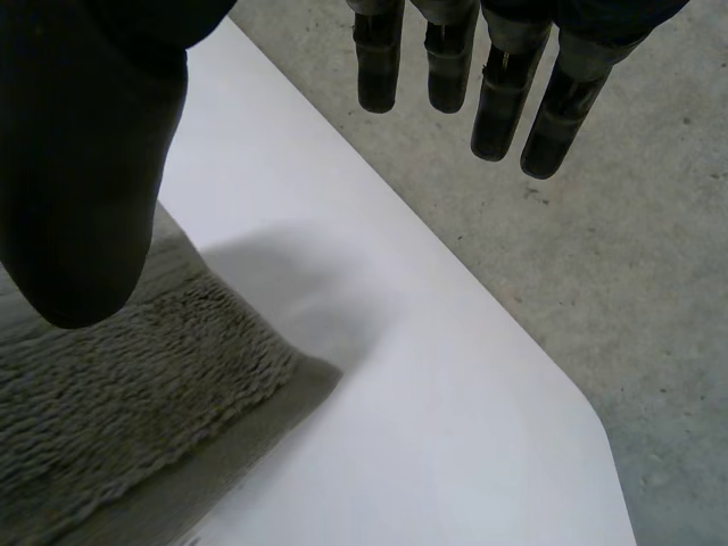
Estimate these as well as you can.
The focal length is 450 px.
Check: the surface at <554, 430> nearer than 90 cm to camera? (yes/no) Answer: yes
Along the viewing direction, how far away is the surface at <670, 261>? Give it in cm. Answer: 44.1
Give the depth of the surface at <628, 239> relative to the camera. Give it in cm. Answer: 44.9
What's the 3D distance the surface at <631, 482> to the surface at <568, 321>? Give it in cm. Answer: 21.0
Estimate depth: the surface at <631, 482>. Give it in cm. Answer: 51.4
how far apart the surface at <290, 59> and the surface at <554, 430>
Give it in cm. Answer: 47.3
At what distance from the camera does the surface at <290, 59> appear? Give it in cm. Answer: 51.6
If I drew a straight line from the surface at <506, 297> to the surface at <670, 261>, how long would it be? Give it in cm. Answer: 16.2
